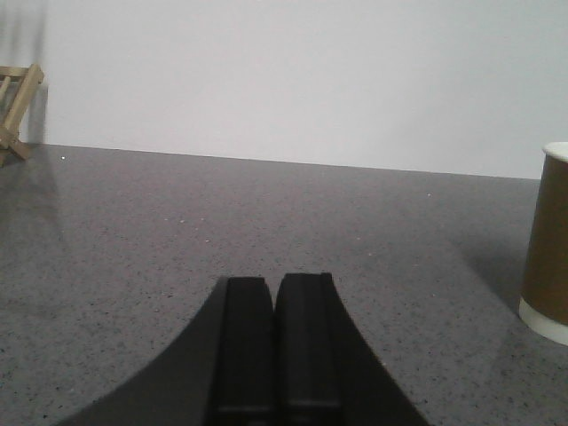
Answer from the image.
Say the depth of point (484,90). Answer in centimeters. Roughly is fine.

About 68 centimeters.

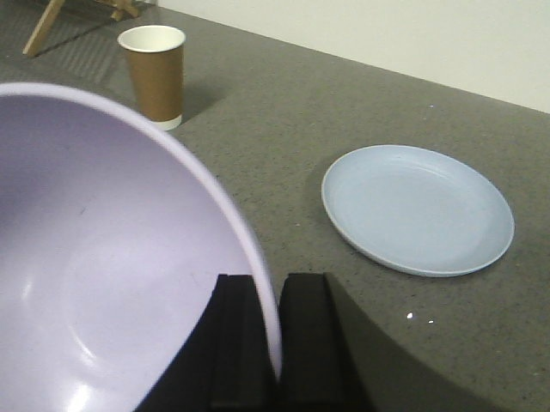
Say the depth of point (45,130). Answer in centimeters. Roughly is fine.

About 12 centimeters.

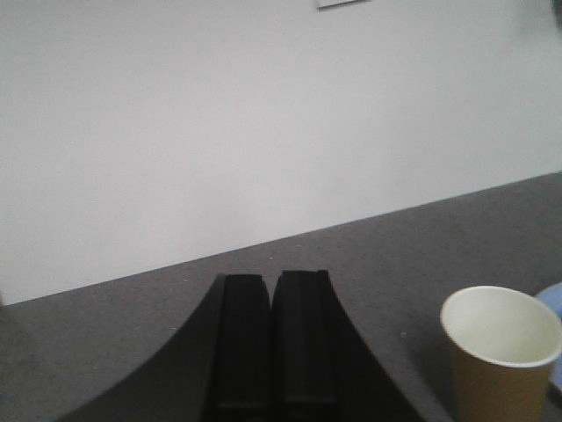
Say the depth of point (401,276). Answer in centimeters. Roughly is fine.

About 61 centimeters.

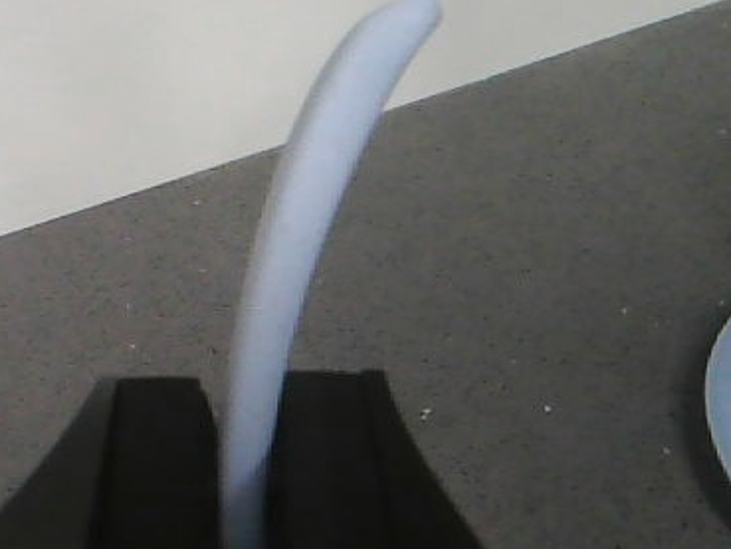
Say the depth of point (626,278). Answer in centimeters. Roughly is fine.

About 56 centimeters.

